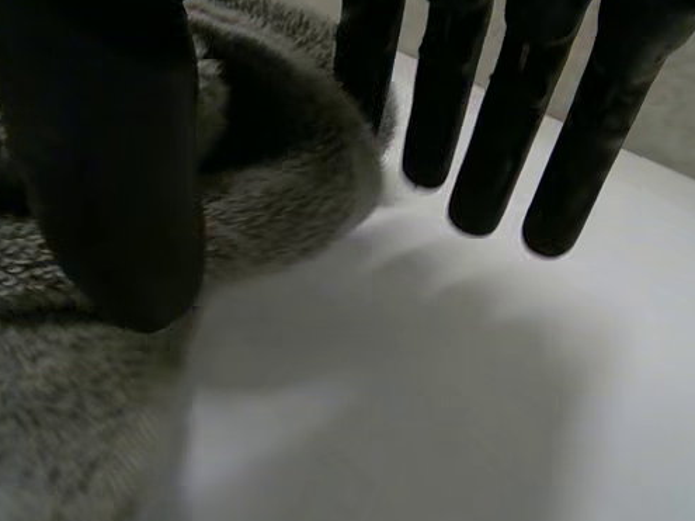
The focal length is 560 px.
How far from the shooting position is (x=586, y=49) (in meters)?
0.567

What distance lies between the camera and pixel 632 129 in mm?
552

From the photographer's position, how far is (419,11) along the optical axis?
68.4 cm

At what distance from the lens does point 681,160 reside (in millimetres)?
529

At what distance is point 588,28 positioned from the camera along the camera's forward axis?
1.850ft
